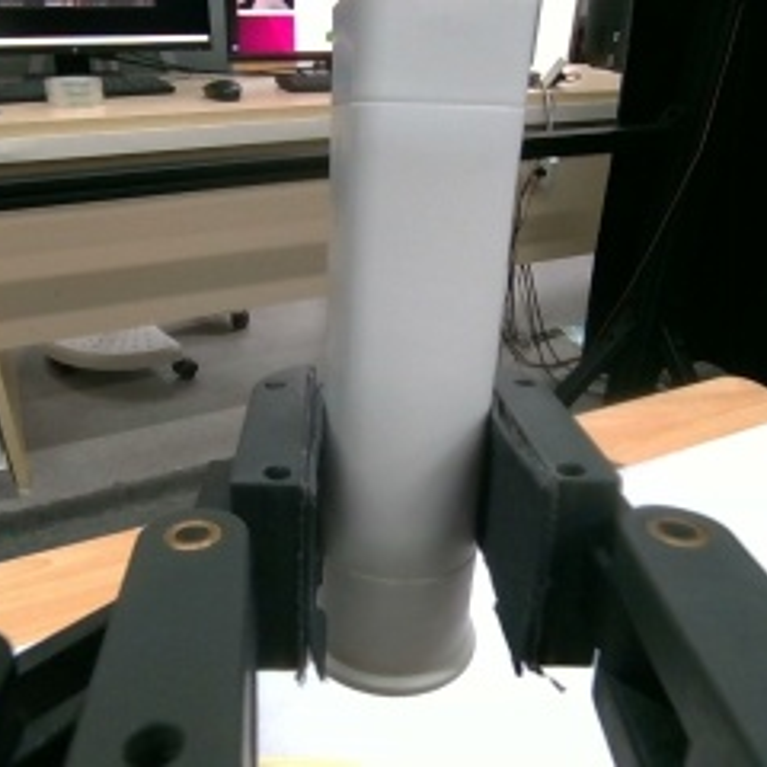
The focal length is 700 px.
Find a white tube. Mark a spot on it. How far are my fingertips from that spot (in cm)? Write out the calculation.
Where the fingertips would meet: pixel (383, 429), depth ≈ 11.4 cm
White tube: pixel (429, 55), depth ≈ 7.6 cm
Forward = object depth - fingertip depth = 7.6 - 11.4 = -3.8 cm
Right of the fingertips ≈ 0.2 cm
Down from the fingertips ≈ -4.3 cm
Distance = sqrt(forward^2 + right^2 + down^2) = sqrt((-3.8)^2 + 0.2^2 + (-4.3)^2) = 5.7 cm
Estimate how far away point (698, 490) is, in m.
0.50
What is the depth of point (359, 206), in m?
0.08
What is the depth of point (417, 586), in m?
0.09
